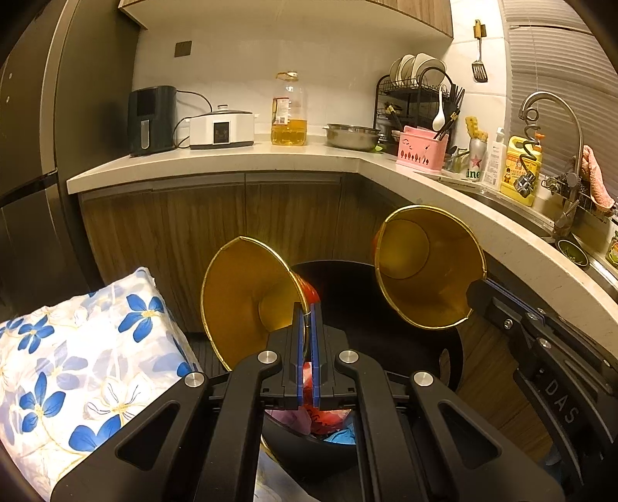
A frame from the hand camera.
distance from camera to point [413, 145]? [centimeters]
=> 64.2
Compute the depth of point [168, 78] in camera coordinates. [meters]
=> 0.791
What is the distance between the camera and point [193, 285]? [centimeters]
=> 77.3
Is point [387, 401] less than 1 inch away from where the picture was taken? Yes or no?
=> No.
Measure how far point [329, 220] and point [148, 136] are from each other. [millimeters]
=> 785
